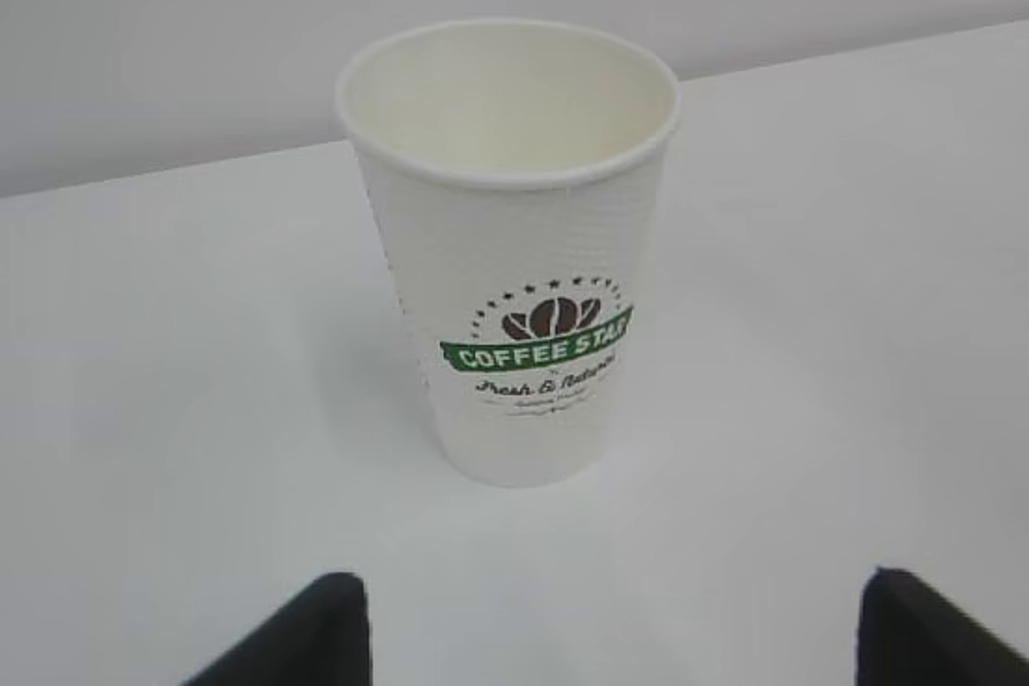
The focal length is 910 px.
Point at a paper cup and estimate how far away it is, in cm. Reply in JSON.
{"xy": [513, 243], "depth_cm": 20.7}
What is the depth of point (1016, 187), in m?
0.448
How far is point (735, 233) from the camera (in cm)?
40.2
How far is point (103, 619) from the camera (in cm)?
25.1
